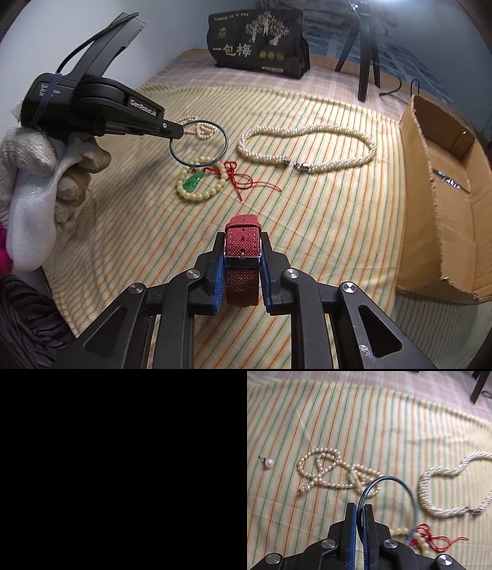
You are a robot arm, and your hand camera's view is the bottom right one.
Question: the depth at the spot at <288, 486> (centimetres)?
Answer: 14.5

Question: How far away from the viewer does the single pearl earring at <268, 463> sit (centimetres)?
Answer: 14.3

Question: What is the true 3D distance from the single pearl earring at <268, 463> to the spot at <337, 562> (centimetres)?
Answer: 11.6

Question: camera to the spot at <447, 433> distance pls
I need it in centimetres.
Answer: 21.9

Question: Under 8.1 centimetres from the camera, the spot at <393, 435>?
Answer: Nope.

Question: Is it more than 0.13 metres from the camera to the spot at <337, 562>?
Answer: Nope.

